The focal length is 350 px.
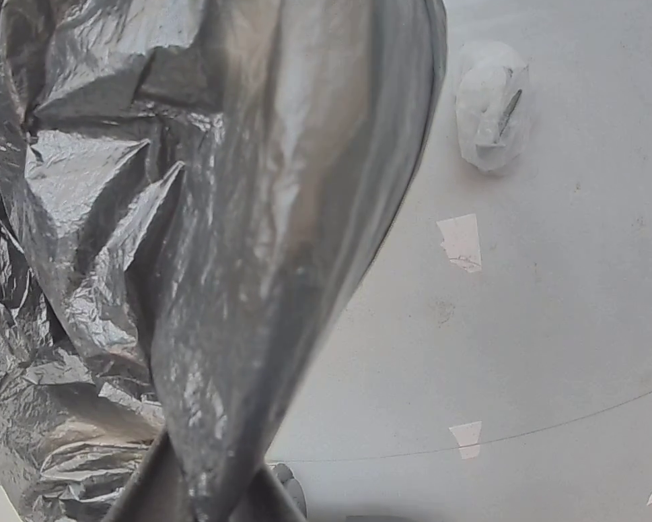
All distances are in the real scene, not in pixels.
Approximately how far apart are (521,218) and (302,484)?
422 mm

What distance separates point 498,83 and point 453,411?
0.35m

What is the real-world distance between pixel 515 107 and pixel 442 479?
445 millimetres

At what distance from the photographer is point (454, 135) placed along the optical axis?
12.64 inches

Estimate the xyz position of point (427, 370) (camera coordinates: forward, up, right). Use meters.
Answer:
(0.394, -0.120, 0.116)

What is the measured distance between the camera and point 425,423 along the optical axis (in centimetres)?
41.7

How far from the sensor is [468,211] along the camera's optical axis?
1.121 feet

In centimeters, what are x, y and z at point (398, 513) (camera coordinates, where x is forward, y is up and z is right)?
(46.8, -36.2, 12.9)

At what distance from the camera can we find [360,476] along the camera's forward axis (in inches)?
17.53

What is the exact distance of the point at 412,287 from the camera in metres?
0.37

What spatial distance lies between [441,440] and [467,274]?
0.22 m

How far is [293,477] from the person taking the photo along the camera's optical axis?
44.7 centimetres

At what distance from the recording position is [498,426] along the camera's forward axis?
0.42m

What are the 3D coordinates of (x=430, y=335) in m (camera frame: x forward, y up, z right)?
(0.382, -0.078, 0.113)

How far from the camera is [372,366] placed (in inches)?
15.48

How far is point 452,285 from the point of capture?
36.4 cm

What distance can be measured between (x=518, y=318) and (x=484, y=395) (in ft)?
0.33

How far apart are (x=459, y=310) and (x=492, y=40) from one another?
10.21 inches
